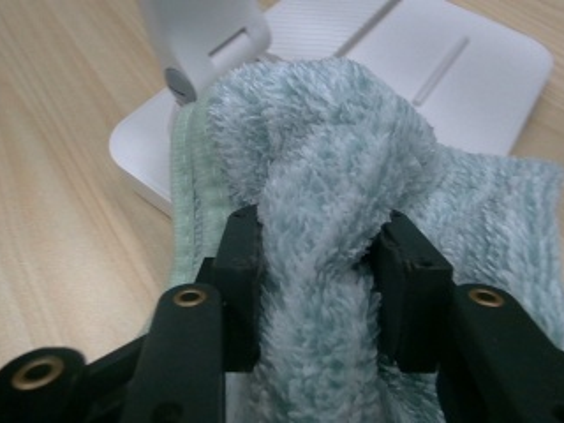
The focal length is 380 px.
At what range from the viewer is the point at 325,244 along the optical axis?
87 millimetres

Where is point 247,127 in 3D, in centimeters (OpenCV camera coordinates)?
(-1.0, -2.3, 10.7)

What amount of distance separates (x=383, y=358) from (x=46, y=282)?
11.3 centimetres

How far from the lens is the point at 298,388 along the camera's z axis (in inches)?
3.02

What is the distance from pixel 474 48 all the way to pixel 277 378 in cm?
18.8

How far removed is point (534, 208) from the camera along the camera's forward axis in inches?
4.69

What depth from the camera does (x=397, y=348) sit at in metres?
0.076

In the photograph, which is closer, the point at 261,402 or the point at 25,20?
the point at 261,402

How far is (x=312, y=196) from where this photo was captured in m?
0.093

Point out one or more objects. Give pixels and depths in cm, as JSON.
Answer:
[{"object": "plush towel", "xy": [321, 203], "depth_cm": 9.2}]

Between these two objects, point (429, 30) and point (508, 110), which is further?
point (429, 30)

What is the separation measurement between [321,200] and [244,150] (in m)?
0.030

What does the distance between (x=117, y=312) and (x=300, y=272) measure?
0.075 meters

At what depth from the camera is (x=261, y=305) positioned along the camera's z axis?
83 mm

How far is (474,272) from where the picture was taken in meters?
0.105

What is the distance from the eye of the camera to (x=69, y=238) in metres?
0.139

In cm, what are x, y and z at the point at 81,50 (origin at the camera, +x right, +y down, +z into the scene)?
(-10.1, -8.2, 19.2)

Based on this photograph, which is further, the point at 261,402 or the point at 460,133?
the point at 460,133
